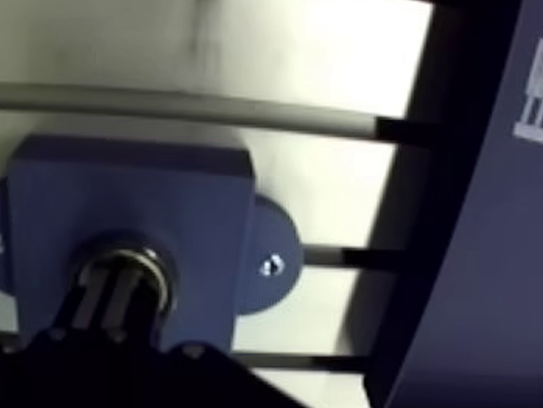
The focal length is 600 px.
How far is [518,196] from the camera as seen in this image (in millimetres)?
209

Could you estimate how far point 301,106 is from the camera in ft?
0.655

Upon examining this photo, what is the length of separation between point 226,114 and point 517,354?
162 mm

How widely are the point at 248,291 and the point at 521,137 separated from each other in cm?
11.2

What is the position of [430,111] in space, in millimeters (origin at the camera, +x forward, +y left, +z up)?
(198, -54, 32)

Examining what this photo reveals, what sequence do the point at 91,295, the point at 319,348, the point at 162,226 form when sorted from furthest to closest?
1. the point at 319,348
2. the point at 162,226
3. the point at 91,295

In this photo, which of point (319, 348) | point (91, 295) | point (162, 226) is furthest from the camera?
point (319, 348)

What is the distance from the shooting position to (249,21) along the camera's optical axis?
17.9 cm

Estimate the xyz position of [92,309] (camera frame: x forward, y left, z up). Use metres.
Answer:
(0.147, 0.046, -0.027)

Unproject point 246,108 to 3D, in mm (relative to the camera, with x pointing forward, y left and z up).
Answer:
(197, 8, 32)

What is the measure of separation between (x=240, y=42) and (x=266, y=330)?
11.0 cm

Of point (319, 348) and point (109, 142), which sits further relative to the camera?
point (319, 348)

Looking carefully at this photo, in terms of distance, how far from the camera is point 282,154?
0.655ft

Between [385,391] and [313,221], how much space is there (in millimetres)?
69

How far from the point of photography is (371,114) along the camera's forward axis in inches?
7.97

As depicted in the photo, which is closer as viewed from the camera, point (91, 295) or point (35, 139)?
point (91, 295)

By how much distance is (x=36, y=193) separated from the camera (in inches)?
6.67

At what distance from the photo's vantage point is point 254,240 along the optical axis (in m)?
0.200

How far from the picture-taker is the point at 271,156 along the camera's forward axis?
19.9 centimetres

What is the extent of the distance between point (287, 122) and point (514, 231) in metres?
0.096

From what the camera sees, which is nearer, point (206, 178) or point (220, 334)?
point (206, 178)

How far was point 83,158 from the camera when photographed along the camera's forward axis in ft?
0.565

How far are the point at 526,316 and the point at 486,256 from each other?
4.1 cm
